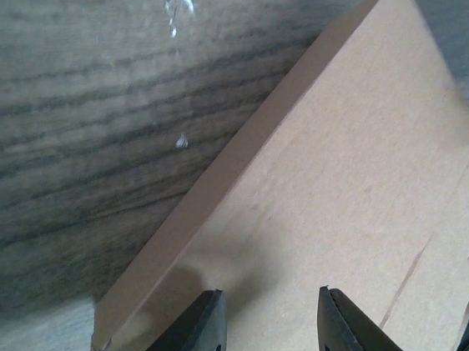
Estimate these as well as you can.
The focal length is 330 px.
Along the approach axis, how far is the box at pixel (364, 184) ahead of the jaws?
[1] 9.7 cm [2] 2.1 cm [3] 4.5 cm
[3]
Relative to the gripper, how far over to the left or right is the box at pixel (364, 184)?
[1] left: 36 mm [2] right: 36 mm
[2]
